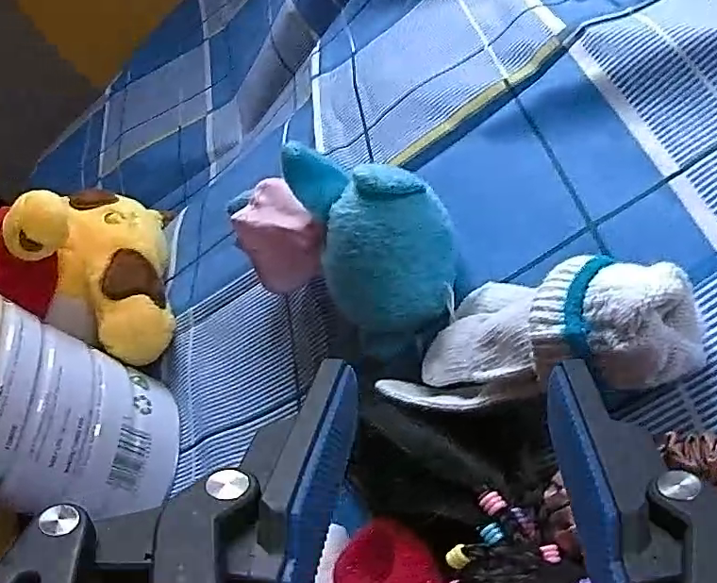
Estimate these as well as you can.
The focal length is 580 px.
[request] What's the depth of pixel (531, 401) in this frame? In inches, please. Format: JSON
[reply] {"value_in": 7.5}
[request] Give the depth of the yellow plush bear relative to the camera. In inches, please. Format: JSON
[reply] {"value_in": 14.0}
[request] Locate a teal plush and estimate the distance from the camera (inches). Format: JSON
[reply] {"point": [384, 263], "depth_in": 9.1}
